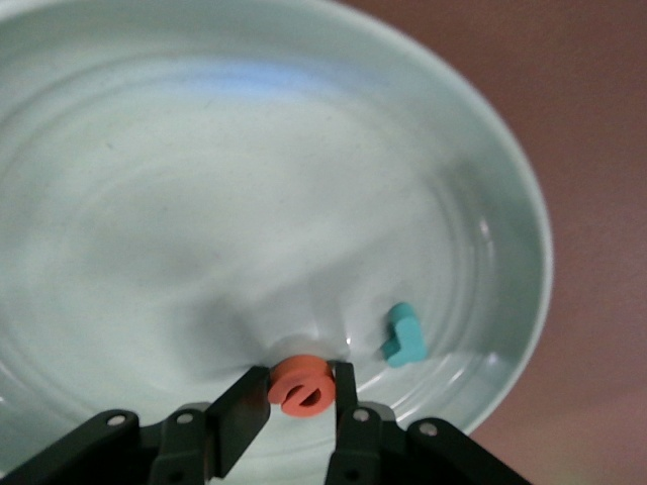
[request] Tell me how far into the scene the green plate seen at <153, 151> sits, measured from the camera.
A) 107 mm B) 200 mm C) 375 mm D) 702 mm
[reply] A
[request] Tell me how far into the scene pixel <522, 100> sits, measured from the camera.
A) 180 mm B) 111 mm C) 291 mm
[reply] B
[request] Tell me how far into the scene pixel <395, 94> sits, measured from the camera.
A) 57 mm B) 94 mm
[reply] B
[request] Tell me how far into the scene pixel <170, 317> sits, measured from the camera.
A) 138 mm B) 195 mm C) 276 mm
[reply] A
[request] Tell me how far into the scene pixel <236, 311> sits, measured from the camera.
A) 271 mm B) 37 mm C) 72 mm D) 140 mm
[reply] D
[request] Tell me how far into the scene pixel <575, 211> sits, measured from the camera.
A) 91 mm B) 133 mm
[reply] B
